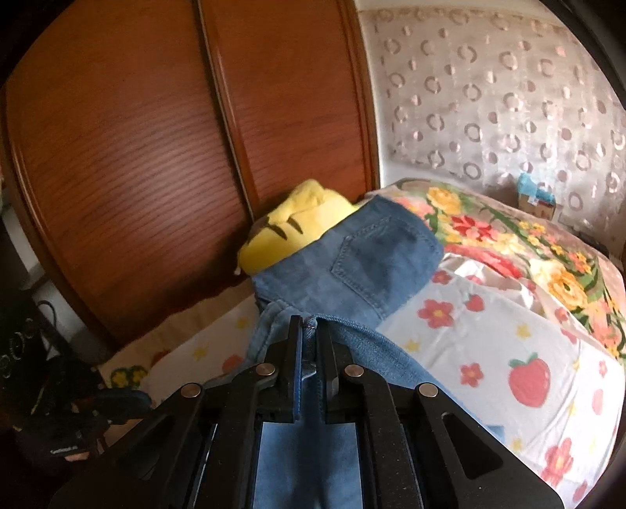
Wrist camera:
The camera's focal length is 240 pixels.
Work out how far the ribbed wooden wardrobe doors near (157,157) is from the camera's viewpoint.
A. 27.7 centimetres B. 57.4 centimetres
B
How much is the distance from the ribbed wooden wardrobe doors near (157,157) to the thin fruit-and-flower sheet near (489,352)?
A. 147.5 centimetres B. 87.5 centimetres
B
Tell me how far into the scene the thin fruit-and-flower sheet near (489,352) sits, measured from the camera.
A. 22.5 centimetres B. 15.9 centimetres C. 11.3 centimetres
A
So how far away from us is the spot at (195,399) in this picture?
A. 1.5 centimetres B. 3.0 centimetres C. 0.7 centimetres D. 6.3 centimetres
D
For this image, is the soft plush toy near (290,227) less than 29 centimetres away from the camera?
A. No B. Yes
A
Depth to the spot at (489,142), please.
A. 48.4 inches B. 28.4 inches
A
